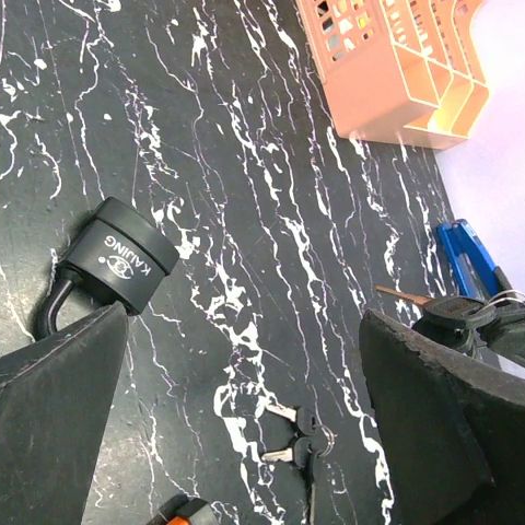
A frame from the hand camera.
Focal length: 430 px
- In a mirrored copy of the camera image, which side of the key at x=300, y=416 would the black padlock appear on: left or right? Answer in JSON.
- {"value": "right"}
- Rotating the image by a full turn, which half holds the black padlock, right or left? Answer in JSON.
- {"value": "left"}
